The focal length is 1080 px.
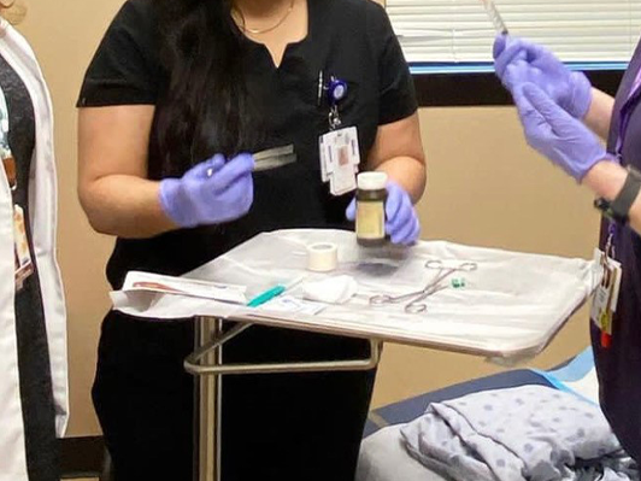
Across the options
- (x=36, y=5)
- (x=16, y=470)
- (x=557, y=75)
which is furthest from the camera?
(x=36, y=5)

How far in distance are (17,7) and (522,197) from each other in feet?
4.76

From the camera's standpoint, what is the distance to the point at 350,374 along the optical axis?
1.71 metres

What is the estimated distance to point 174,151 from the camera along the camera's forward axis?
5.45 ft

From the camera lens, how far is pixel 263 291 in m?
1.41

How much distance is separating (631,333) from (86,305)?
6.13 ft

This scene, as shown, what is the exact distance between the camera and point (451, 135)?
2.98 meters

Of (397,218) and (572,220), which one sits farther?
(572,220)

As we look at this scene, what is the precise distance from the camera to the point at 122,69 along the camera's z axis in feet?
5.40

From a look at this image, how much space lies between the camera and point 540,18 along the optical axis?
303 cm

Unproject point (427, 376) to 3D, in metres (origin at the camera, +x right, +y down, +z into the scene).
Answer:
(0.30, 0.38, 3.09)

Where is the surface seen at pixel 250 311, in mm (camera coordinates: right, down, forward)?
(-84, 84, 1292)

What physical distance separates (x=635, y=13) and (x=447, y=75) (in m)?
0.58

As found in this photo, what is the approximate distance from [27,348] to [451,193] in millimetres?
1835

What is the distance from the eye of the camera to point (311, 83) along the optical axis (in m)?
1.69

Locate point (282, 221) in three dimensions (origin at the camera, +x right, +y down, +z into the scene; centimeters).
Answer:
(-6, -3, 169)

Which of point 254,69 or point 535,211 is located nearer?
point 254,69

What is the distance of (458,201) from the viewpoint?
9.89 ft

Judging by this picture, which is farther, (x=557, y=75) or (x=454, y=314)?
(x=557, y=75)

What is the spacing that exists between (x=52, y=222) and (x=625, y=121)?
0.76 meters

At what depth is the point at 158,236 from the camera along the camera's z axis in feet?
5.56

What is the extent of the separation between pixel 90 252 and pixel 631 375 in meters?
1.84

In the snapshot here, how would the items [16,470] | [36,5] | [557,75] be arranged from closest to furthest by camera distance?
[16,470]
[557,75]
[36,5]
